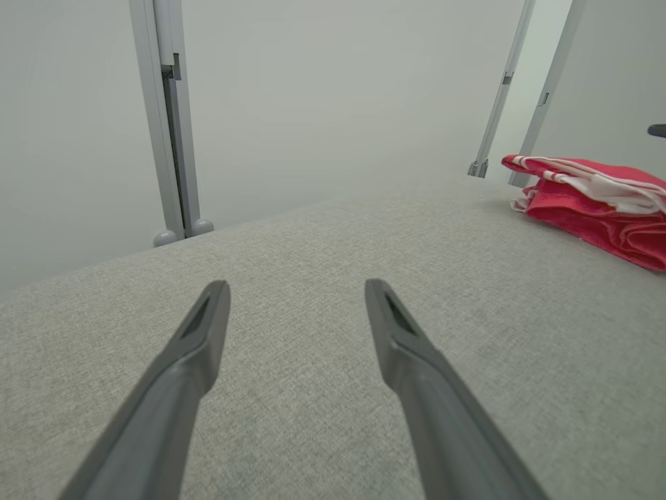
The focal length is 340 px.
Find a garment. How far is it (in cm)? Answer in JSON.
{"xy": [618, 207], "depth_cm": 30.0}
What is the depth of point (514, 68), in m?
0.984
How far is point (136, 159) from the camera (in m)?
0.496
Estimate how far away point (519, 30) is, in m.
0.939
